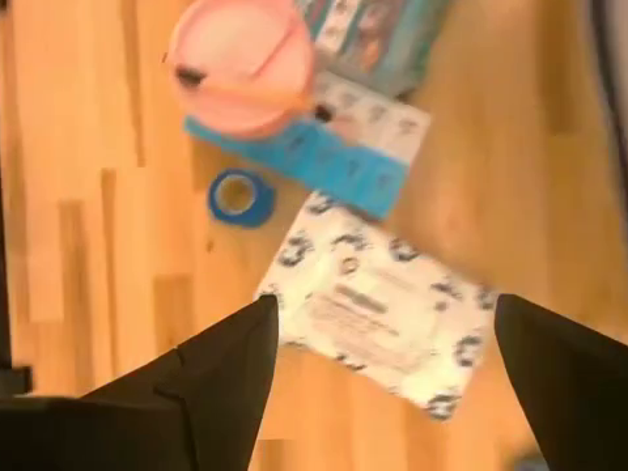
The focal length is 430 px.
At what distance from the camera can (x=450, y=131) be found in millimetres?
363

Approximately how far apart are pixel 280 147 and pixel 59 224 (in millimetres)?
228

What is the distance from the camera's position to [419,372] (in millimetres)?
316

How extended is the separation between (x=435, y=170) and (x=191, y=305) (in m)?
0.25

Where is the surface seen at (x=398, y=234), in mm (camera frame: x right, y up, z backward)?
(75, 1, -368)

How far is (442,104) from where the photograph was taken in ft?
1.19

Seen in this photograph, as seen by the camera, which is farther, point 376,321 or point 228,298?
point 228,298

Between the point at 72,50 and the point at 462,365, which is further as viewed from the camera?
the point at 72,50

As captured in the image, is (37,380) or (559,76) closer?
(559,76)

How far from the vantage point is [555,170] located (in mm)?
350

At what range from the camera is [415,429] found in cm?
36.5

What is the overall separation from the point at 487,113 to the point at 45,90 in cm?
40.7

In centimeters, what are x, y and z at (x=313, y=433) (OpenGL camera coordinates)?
(0.0, -17.7, -37.8)

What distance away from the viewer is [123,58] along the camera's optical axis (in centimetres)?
40.5

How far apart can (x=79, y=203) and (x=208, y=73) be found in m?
0.22

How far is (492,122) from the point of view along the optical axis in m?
0.36

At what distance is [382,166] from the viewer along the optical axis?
339mm

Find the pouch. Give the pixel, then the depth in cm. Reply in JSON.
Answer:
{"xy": [373, 308], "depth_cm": 32.5}
